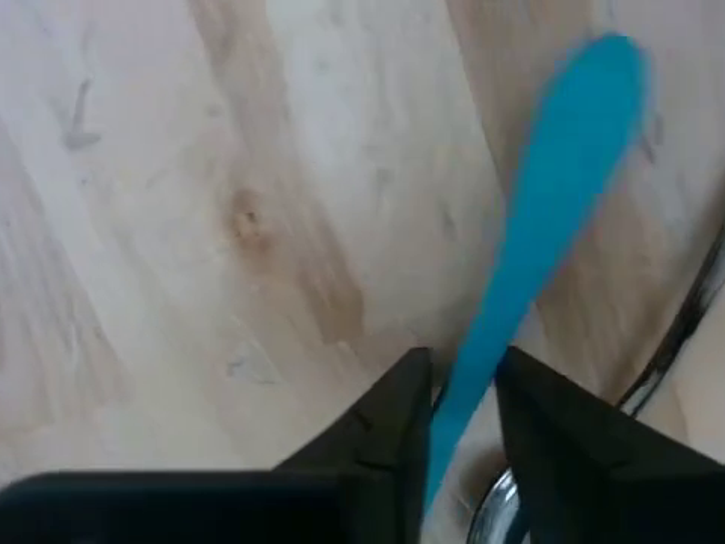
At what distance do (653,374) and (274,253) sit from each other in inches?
3.29

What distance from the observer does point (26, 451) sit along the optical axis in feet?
0.405

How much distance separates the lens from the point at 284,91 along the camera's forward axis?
0.313 feet

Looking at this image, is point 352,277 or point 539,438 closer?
point 539,438

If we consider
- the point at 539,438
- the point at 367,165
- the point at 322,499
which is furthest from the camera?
the point at 367,165

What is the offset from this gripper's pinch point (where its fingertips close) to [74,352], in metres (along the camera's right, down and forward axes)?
(-0.085, -0.002, 0.007)

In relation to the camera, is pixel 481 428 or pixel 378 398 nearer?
pixel 378 398

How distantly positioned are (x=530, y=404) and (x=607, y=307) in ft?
0.107

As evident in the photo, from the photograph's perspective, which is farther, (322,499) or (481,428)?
(481,428)

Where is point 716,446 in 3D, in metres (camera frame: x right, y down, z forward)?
(0.079, 0.039, 0.100)

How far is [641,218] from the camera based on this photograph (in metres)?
0.091

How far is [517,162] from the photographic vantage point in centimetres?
9.2

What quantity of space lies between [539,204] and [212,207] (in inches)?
2.55

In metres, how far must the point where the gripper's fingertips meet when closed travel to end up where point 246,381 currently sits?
0.047

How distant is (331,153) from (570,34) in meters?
0.049

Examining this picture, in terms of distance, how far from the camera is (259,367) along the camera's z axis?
0.110 meters

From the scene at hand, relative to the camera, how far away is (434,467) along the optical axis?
0.336ft

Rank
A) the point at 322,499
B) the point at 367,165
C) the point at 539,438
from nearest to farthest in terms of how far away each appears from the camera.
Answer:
the point at 322,499, the point at 539,438, the point at 367,165

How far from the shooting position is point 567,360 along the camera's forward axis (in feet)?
0.326

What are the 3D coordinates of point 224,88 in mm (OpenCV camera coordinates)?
(-26, -35, 97)

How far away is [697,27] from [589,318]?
5.7cm

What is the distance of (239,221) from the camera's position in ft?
0.337

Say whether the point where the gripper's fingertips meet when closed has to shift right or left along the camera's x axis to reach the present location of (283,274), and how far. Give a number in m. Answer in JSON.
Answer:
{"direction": "left", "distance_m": 0.038}

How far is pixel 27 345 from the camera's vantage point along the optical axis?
116mm

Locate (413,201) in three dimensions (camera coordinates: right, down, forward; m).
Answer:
(0.010, -0.014, 0.097)

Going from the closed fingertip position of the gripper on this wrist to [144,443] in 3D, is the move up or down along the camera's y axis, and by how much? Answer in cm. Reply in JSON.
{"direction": "down", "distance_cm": 2.0}

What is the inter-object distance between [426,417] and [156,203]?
0.069m
